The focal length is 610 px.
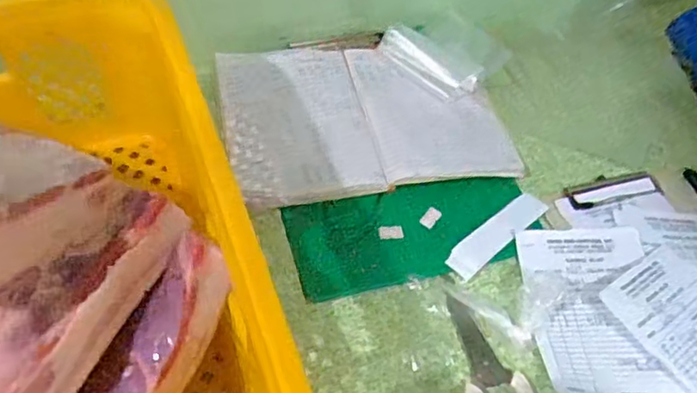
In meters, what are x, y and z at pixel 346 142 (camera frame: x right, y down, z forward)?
(-0.002, -0.052, 0.590)

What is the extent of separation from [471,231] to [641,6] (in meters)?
0.41

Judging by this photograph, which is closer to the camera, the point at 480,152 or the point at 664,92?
the point at 480,152

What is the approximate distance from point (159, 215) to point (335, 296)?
169 mm

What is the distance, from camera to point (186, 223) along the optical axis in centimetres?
40.4

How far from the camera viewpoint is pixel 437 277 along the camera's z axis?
51.3cm

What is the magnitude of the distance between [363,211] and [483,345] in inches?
6.12

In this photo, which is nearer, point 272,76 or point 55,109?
point 55,109

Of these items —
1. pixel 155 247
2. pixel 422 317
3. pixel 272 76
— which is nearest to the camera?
pixel 155 247

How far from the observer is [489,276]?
51.3 centimetres

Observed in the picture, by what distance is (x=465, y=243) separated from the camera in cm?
53.0

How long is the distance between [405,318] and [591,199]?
21.4 cm

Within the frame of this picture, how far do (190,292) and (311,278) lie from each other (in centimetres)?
15.3

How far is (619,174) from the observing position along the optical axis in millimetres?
586

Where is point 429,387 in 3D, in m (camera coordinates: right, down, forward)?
(0.060, 0.141, 0.453)

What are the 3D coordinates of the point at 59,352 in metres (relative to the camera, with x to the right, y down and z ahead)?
(-0.157, 0.085, 0.332)

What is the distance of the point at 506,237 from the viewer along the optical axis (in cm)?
53.2

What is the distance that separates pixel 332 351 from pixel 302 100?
26.4cm

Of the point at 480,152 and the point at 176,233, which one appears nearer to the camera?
the point at 176,233

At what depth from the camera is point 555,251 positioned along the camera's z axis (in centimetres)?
52.3

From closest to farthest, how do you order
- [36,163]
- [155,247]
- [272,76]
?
[36,163]
[155,247]
[272,76]

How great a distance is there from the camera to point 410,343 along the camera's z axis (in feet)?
1.55

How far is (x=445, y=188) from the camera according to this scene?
564 millimetres
